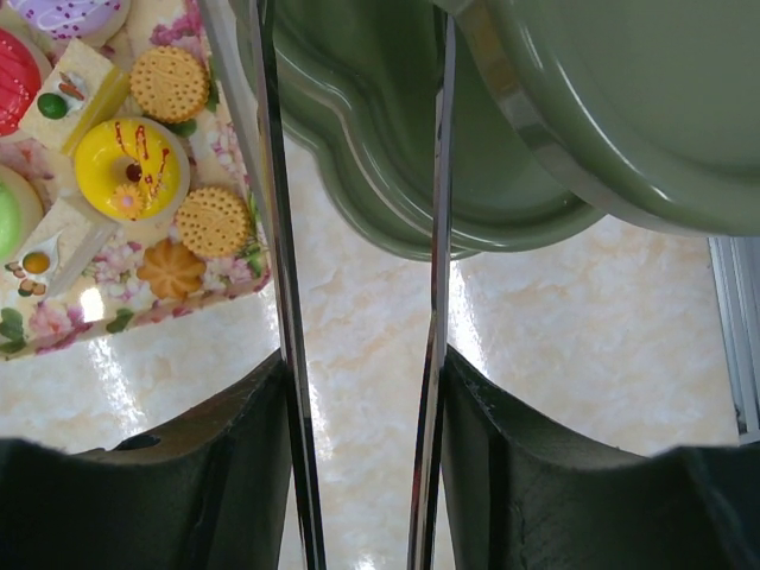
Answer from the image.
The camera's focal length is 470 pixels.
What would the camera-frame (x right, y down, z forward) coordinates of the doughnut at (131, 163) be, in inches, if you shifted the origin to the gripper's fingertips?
(-6.0, -3.9, 5.5)

